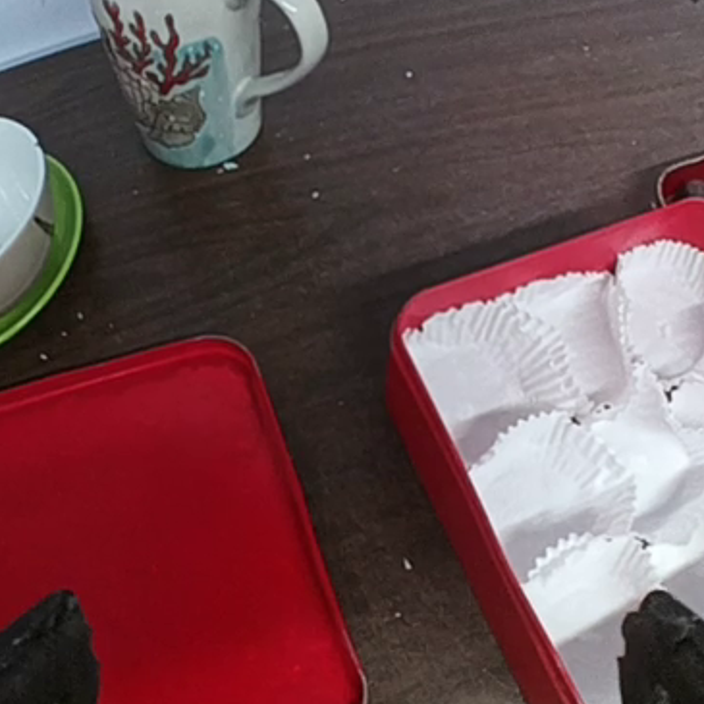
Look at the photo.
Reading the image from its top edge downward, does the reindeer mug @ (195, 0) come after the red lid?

no

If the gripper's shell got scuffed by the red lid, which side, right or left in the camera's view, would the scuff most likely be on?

left

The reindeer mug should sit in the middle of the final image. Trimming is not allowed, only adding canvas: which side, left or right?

left

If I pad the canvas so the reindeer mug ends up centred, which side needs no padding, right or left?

right

